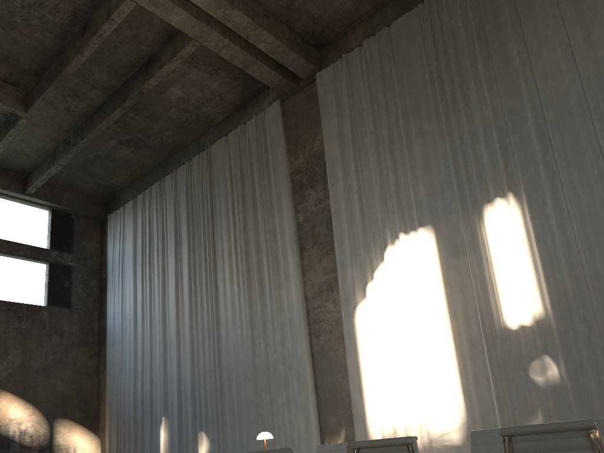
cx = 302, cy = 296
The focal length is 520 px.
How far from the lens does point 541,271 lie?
743 cm

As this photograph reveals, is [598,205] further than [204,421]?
No

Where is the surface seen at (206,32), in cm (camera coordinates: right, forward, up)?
(-184, 996, 508)

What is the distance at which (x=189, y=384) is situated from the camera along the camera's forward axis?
40.7ft

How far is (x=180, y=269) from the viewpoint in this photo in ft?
44.1

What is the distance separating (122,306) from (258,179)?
6.08 m

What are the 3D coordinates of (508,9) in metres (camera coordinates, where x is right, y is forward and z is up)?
(3.34, 8.39, 4.64)

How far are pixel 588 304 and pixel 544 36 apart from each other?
4209 mm

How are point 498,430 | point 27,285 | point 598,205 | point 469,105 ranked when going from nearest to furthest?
point 498,430, point 598,205, point 469,105, point 27,285

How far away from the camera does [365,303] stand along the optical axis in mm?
9498

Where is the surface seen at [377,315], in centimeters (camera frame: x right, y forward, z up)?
(134, 924, -33)

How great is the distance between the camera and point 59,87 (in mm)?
11026

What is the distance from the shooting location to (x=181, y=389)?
12.7 metres

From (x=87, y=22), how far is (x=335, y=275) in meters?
6.94

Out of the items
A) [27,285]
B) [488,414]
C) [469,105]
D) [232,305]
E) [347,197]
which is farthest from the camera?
[27,285]

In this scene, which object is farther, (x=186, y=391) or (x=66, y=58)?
(x=186, y=391)

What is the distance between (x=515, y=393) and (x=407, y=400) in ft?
5.71

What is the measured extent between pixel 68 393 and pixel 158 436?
3.77 metres

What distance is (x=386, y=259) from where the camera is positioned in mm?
9191

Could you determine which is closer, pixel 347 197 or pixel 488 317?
pixel 488 317

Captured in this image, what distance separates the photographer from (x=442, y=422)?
26.6 feet

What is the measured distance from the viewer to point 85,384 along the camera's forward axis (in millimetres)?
15371

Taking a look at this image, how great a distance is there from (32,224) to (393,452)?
1702 inches
